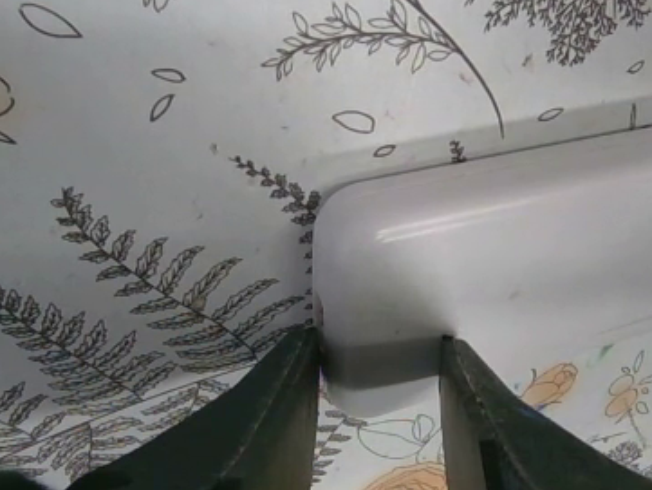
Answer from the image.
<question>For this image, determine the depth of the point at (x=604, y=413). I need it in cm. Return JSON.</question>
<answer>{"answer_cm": 22.2}</answer>
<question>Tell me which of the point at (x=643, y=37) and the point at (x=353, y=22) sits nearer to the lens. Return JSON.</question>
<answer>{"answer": "point at (x=353, y=22)"}</answer>
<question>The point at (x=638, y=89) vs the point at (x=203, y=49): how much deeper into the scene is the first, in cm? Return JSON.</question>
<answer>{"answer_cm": 3.6}</answer>
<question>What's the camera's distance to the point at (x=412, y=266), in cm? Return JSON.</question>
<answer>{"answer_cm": 12.9}</answer>
